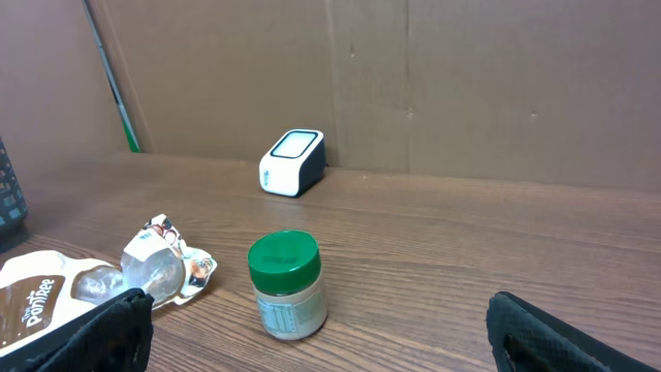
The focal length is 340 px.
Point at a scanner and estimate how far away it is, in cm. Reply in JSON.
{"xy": [292, 163], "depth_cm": 58.5}
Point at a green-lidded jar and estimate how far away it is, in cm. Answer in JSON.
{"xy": [286, 284], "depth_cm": 28.7}
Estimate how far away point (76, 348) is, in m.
0.063
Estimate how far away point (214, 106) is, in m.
0.810
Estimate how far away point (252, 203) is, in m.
0.599
